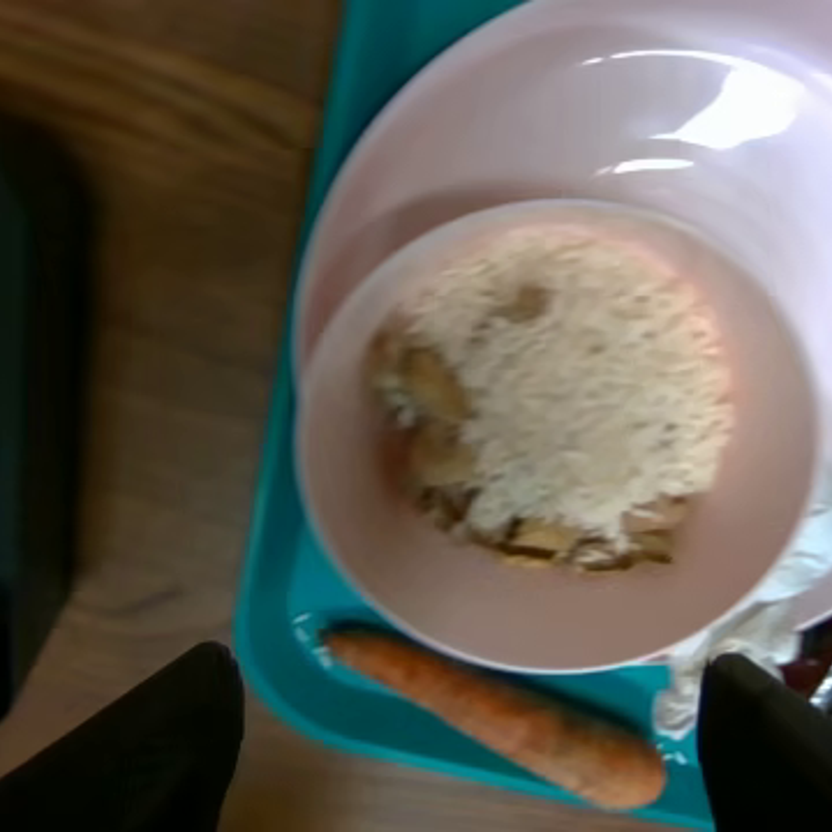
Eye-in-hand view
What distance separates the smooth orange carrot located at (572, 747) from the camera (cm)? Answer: 24.4
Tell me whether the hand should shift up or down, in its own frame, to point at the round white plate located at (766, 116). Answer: up
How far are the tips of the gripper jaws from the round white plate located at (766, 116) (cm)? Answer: 15.8
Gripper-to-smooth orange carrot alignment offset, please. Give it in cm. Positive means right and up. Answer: (3.3, -13.2)
